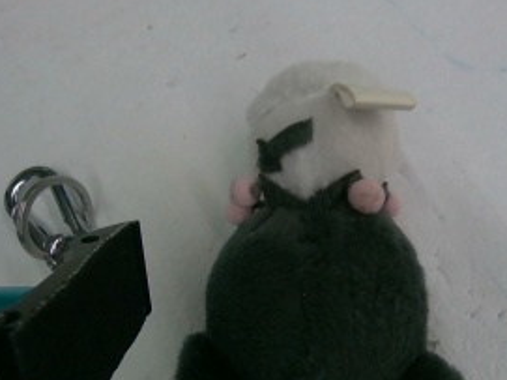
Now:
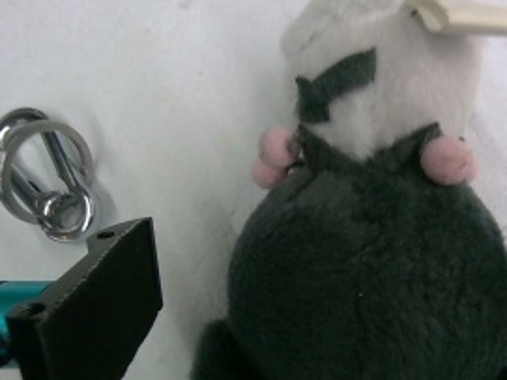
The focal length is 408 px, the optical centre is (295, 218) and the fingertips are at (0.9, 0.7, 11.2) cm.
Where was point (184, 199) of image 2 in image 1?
[170, 239]
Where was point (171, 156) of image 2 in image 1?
[159, 203]
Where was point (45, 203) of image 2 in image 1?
[52, 243]
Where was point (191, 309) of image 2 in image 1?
[175, 331]
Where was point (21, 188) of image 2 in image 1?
[32, 231]
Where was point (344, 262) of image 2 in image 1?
[292, 272]
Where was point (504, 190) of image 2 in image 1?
[433, 224]
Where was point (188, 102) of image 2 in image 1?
[173, 160]
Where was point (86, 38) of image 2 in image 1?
[90, 110]
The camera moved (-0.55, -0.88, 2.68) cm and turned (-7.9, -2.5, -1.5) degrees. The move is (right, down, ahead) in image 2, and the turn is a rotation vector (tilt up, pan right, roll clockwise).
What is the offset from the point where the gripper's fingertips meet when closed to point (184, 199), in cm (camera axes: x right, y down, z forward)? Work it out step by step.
In image 1: (170, 239)
Lens distortion: small
Corrected for the turn = (170, 239) rotated by (7.9, 2.5, 1.5) degrees = (189, 180)
Parallax in y = 180 - 199 = -19 px
Pixels from centre = 180 - 218 = -38 px
Depth = (focal length * move down - pixels from centre * move ahead) / parallax = (408 * (-0.88) - (-38) * 2.68) / (-19) = (-359.04 - (-101.84)) / (-19) = -257.2 / (-19) = 13.5 cm
Right of the camera = (x - centre x) * depth / focal length = (184 - 295) * 13.5 / 408 = -3.7 cm
Down from the camera = (y - centre y) * depth / focal length = (199 - 218) * 13.5 / 408 = -0.6 cm
From the fingertips = (right, down, depth) - fingertips = (-3.7, -0.6, 13.5) - (0.9, 0.7, 11.2) = (-4.6, -1.3, 2.3) cm
Between the fingers? no
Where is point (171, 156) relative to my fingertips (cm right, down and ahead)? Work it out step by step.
In image 1: (159, 203)
Lens distortion: small
Corrected for the turn = (159, 203) rotated by (7.9, 2.5, 1.5) degrees = (178, 143)
Parallax in y = 143 - 156 = -13 px
Pixels from centre = 143 - 218 = -75 px
Depth = (focal length * move down - pixels from centre * move ahead) / parallax = (408 * (-0.88) - (-75) * 2.68) / (-13) = (-359.04 - (-201)) / (-13) = -158.04 / (-13) = 12.2 cm
Right of the camera = (x - centre x) * depth / focal length = (171 - 295) * 12.2 / 408 = -3.7 cm
Down from the camera = (y - centre y) * depth / focal length = (156 - 218) * 12.2 / 408 = -1.9 cm
From the fingertips = (right, down, depth) - fingertips = (-3.7, -1.9, 12.2) - (0.9, 0.7, 11.2) = (-4.6, -2.6, 1.0) cm
Between the fingers? no
